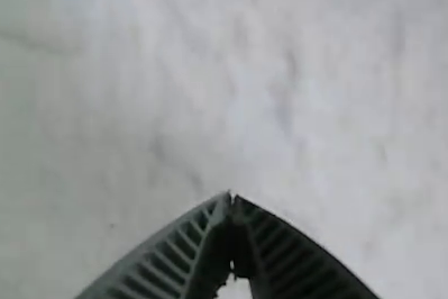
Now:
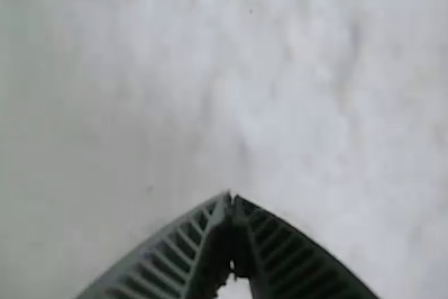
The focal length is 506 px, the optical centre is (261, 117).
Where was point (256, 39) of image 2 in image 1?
[199, 73]
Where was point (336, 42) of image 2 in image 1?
[274, 69]
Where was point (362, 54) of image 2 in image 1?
[300, 79]
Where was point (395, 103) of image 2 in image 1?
[336, 123]
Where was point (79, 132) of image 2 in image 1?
[40, 176]
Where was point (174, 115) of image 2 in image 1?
[129, 152]
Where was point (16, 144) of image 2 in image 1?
out of view
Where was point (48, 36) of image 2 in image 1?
[4, 87]
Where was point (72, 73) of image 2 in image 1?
[29, 121]
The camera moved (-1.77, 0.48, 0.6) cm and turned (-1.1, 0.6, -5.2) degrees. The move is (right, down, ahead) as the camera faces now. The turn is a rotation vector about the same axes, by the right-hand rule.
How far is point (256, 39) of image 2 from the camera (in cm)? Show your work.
Same point in image 1: (199, 73)
Lens distortion: small
With the camera's turn undone = (199, 73) rotated by (1.1, -0.6, 5.2) degrees = (198, 57)
Shift in x = 198 − 256 = -58 px
Pixels from centre = 198 − 261 = -63 px
Depth = (focal length × move right − pixels from centre × move ahead) ÷ shift = (506 × (-1.77) − (-63) × 0.6) ÷ (-58) = (-895.62 − (-37.8)) ÷ (-58) = -857.82 ÷ (-58) = 14.8 cm
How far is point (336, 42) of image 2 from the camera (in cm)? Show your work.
Same point in image 1: (274, 69)
Lens distortion: small
With the camera's turn undone = (274, 69) rotated by (1.1, -0.6, 5.2) degrees = (273, 60)
Shift in x = 273 − 336 = -63 px
Pixels from centre = 273 − 261 = 12 px
Depth = (focal length × move right − pixels from centre × move ahead) ÷ shift = (506 × (-1.77) − 12 × 0.6) ÷ (-63) = (-895.62 − 7.2) ÷ (-63) = -902.82 ÷ (-63) = 14.3 cm
